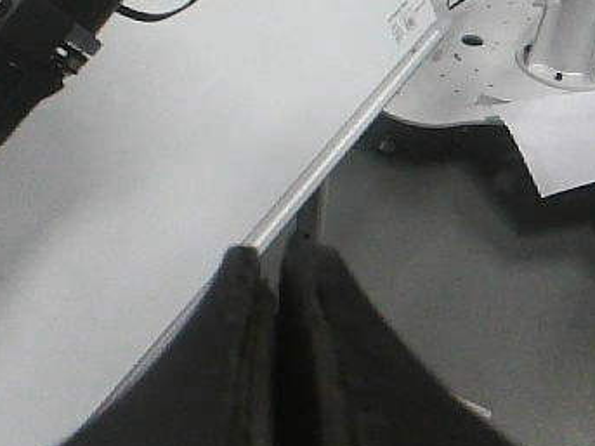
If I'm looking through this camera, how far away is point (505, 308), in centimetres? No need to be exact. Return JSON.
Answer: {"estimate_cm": 157}
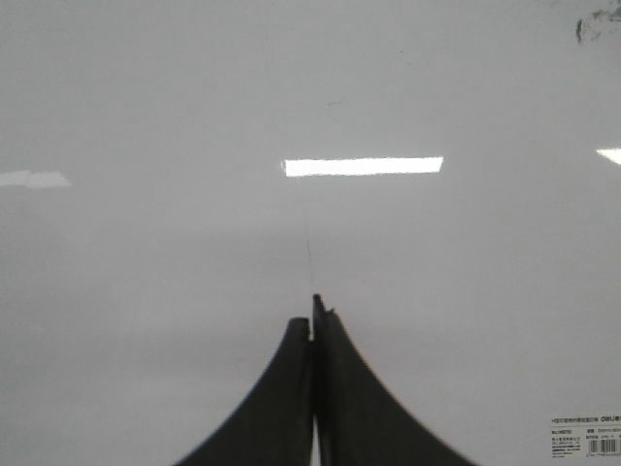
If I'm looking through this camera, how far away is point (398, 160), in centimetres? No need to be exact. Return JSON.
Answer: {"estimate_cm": 31}
